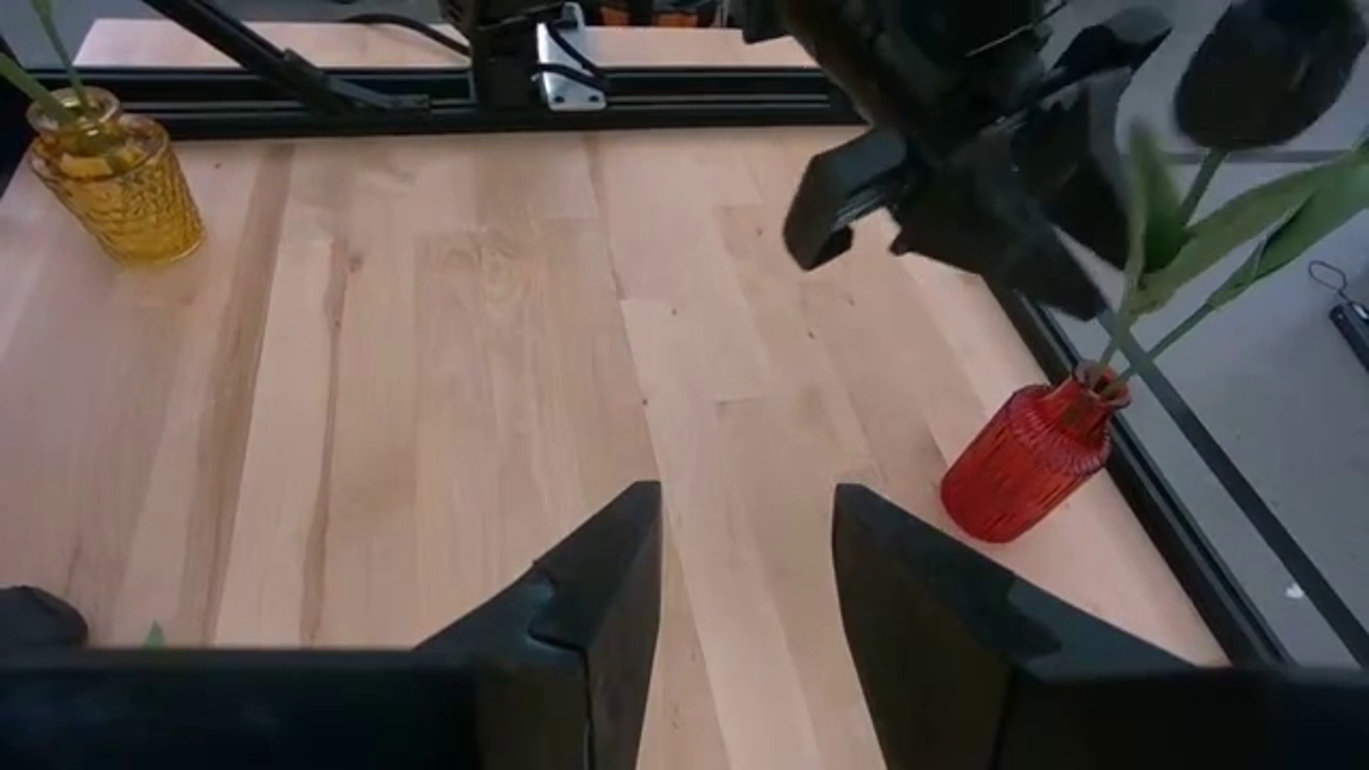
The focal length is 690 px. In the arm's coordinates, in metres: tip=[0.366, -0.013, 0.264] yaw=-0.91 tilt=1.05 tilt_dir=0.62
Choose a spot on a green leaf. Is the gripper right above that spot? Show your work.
Green leaf: pixel (1209, 236)
Spot straight below the gripper: below the picture
Error right in the picture ≈ 0.183 m
Error up in the picture ≈ 0.146 m
Picture right, in the arm's axes = (cos(yaw), sin(yaw)) = (cos(-0.91), sin(-0.91)) = (0.614, -0.790)
Picture up, in the arm's axes = (-sin(yaw), cos(yaw)) = (0.790, 0.614)
Move = error right · picture right + error up · picture up = 0.183 · (0.614, -0.790) + 0.146 · (0.790, 0.614) = (0.228, -0.055) m
Target = tip + move = (0.366, -0.013) + (0.228, -0.055) = (0.594, -0.068) m
Distance to move = √(0.228² + (-0.055)²) = 0.235 m
Lined up (within 0.02 m)? 0.235 ≥ 0.02, so no
